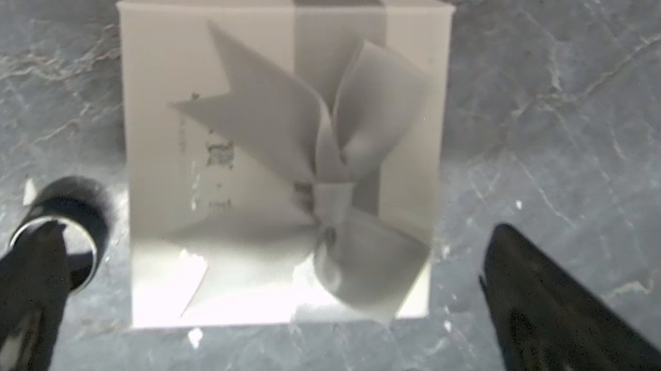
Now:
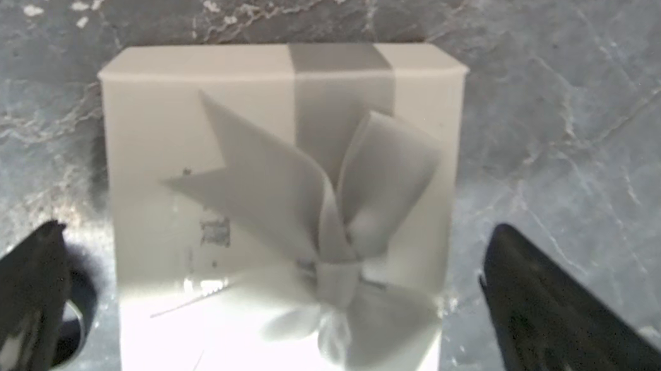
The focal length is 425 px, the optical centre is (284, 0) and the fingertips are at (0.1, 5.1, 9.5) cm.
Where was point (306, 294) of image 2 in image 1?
[303, 215]
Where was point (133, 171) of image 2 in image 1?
[146, 97]
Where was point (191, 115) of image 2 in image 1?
[200, 43]
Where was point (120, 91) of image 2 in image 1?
[136, 18]
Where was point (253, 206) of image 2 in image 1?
[255, 130]
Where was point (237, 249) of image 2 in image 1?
[240, 171]
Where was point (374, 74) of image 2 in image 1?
[367, 10]
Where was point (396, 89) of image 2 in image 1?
[388, 24]
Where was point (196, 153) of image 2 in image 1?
[204, 79]
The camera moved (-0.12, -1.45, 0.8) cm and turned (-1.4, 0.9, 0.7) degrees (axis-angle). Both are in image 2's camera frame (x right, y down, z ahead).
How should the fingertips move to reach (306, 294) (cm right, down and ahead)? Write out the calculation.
In image 1: (303, 215)
Lens distortion: small
Corrected for the turn = (303, 215) rotated by (1.4, -0.9, -0.7) degrees = (299, 202)
Disparity in y = 202 - 294 = -92 px
Pixels from centre = 202 - 0 = 202 px
Depth = (focal length * move down - pixels from centre * move ahead) / disparity = (425 * (-1.45) - 202 * 0.8) / (-92) = (-616.25 - 161.6) / (-92) = -777.85 / (-92) = 8.5 cm
Right of the camera ~ 0.5 cm
Down from the camera ~ 5.5 cm
From the fingertips = (right, down, depth) - fingertips = (0.5, 5.5, 8.5) - (0.1, 5.1, 9.5) = (0.4, 0.4, -1.0) cm
Between the fingers? yes
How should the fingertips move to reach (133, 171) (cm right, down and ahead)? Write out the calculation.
In image 1: (146, 97)
Lens distortion: small
Corrected for the turn = (146, 97) rotated by (1.4, -0.9, -0.7) degrees = (140, 88)
Disparity in y = 88 - 171 = -83 px
Pixels from centre = 88 - 0 = 88 px
Depth = (focal length * move down - pixels from centre * move ahead) / disparity = (425 * (-1.45) - 88 * 0.8) / (-83) = (-616.25 - 70.4) / (-83) = -686.65 / (-83) = 8.3 cm
Right of the camera ~ -2.9 cm
Down from the camera ~ 3.1 cm
From the fingertips = (right, down, depth) - fingertips = (-2.9, 3.1, 8.3) - (0.1, 5.1, 9.5) = (-3.0, -2.0, -1.2) cm
Between the fingers? no
